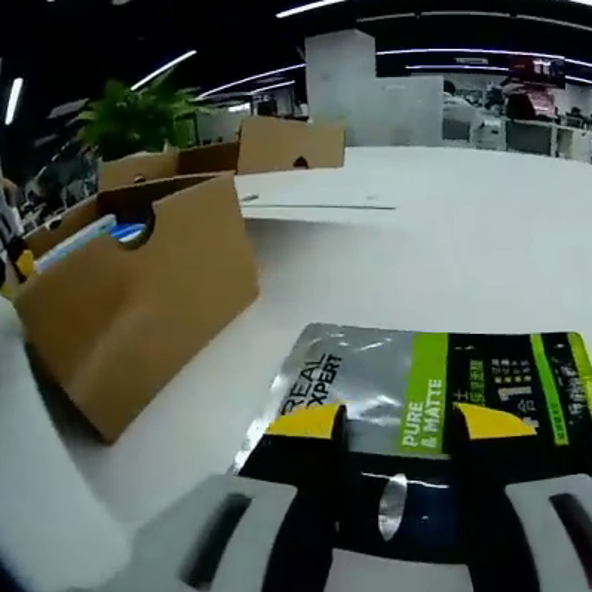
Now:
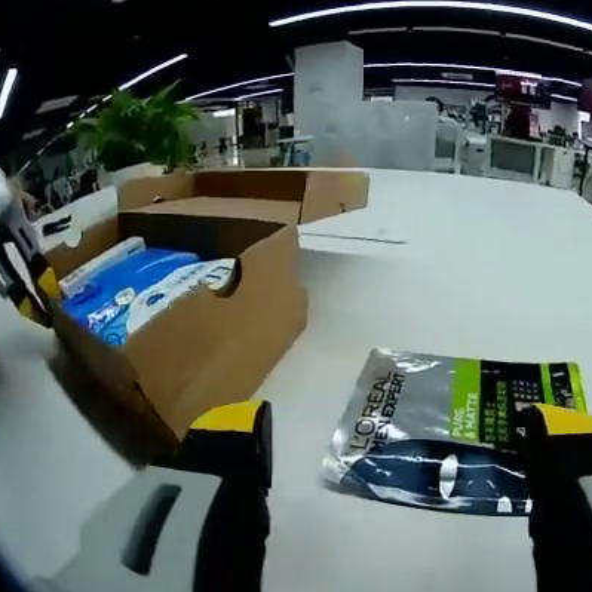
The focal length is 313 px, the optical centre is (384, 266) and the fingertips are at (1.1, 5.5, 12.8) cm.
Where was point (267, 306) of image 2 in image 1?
[194, 266]
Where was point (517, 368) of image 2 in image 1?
[498, 342]
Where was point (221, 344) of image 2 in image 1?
[130, 306]
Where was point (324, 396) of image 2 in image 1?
[251, 379]
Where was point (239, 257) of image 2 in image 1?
[153, 206]
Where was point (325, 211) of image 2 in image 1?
[277, 164]
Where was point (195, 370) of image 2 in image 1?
[95, 332]
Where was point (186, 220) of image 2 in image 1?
[147, 190]
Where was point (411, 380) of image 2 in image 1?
[352, 363]
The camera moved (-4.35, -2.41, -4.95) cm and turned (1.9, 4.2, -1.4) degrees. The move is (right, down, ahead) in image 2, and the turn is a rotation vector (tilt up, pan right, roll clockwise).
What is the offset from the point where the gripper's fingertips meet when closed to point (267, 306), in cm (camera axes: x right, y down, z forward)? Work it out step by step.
Same point in image 1: (194, 266)
Lens distortion: too large to triangulate
Estimated depth ≈ 19.9 cm
Right of the camera ≈ -7.9 cm
Down from the camera ≈ 2.7 cm
From the fingertips = (right, down, depth) - fingertips = (-7.9, 2.7, 19.9) - (1.1, 5.5, 12.8) = (-9.0, -2.8, 7.1) cm
Would closing now pinch that exact spot? no
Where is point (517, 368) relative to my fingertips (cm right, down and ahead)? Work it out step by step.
Same point in image 1: (498, 342)
Lens distortion: too large to triangulate
Estimated depth ≈ 20.8 cm
Right of the camera ≈ 9.8 cm
Down from the camera ≈ 7.5 cm
From the fingertips = (right, down, depth) - fingertips = (9.8, 7.5, 20.8) - (1.1, 5.5, 12.8) = (8.7, 2.0, 8.0) cm
Would closing now pinch that exact spot? no
